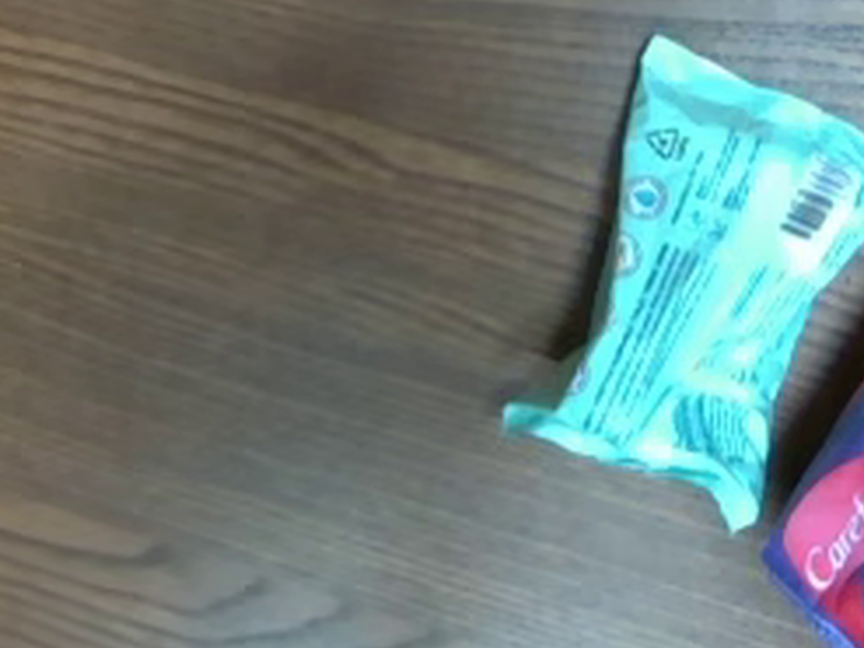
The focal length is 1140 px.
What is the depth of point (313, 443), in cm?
38.7
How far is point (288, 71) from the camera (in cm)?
37.4
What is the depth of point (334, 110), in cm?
37.3
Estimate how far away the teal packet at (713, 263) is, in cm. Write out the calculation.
Real size ≈ 12.1 cm
Opposite edges: (622, 465), (790, 95)
Size in the image = √((790 - 622)² + (465 - 95)²) = 406 px
Depth = focal length × real size / size in the image = 1140 × 12.1 / 406 = 34.0 cm
